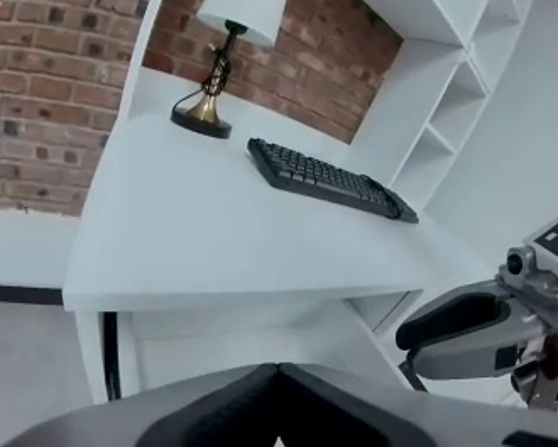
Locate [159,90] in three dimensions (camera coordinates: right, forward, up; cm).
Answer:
(-27.5, 53.3, 31.4)

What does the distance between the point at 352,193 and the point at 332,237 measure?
0.182 metres

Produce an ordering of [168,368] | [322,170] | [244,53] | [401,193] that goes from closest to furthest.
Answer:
[168,368] → [322,170] → [244,53] → [401,193]

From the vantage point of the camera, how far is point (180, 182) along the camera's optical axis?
256 millimetres

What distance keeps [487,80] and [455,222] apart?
60.2 centimetres

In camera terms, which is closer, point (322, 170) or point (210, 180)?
point (210, 180)

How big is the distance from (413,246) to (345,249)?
0.228 m

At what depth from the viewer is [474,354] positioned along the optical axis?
0.138 metres

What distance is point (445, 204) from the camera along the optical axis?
1.069 m

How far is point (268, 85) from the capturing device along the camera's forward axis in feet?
2.371

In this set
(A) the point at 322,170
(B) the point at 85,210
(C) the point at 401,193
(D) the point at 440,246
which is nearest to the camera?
(B) the point at 85,210

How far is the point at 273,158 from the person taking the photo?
1.282ft

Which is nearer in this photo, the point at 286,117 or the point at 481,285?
the point at 481,285

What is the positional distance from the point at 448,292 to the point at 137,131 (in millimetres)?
451

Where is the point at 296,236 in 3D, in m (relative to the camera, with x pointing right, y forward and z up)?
(0.018, 0.260, -0.013)

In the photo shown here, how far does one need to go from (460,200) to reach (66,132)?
1.458 m

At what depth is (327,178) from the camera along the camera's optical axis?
44.3 cm

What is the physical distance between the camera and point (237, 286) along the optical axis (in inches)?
6.25

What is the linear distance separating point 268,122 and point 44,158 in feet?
2.087

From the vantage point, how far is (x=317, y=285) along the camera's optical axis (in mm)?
197

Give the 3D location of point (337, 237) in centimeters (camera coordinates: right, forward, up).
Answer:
(7.1, 30.5, -1.7)

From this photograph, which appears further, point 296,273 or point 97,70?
point 97,70

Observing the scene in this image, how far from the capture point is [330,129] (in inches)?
35.84
